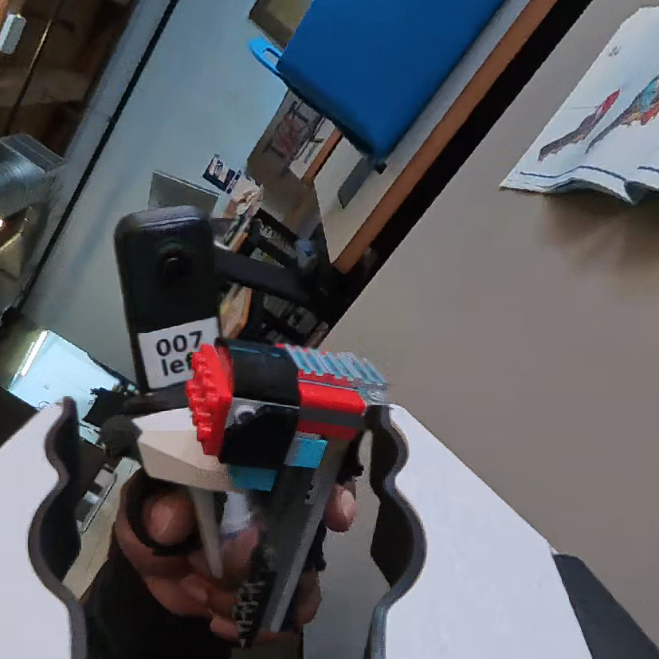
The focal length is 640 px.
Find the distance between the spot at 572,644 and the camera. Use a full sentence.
Relative to the camera, the spot at 572,644 sits at a depth of 7.7 cm.
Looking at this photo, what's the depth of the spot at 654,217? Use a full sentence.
In camera coordinates, the spot at 654,217 has a depth of 35.4 cm.
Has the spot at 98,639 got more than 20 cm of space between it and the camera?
yes
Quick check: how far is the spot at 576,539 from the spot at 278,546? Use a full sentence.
A string stretched from the spot at 576,539 to the spot at 278,546 would measure 12.6 cm.
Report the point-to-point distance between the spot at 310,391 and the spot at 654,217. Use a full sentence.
The actual distance between the spot at 310,391 and the spot at 654,217 is close to 25.7 cm.
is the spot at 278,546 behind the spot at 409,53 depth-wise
no
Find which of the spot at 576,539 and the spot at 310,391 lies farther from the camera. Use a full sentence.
Seen from the camera, of the spot at 576,539 and the spot at 310,391 the further one is the spot at 576,539.
